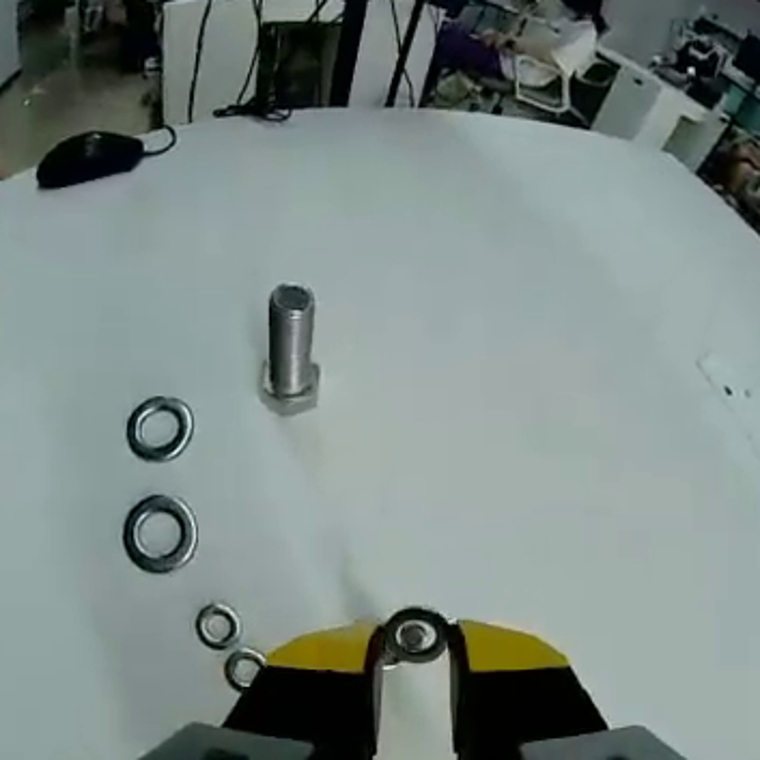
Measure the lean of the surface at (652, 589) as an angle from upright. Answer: Approx. 90°.
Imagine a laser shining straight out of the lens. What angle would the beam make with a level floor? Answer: Approx. 52°.
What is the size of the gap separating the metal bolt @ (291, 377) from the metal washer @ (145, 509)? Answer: Approx. 6 centimetres.
